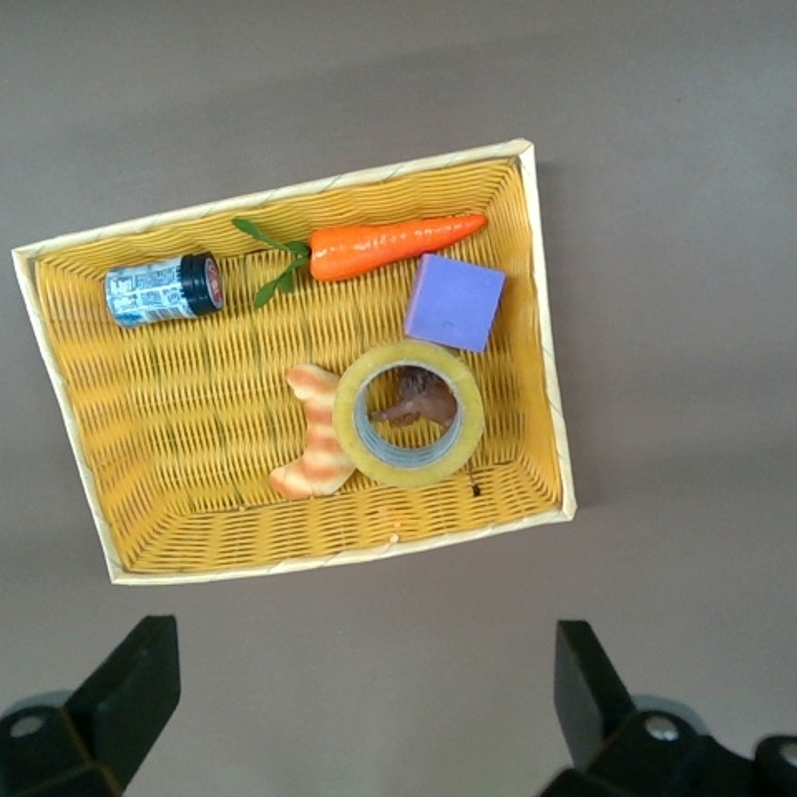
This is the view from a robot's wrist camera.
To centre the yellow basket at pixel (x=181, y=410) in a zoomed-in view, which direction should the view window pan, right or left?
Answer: left
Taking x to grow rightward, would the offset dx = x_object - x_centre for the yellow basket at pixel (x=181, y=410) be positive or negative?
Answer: negative
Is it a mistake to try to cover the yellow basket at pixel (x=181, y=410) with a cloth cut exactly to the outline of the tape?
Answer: yes
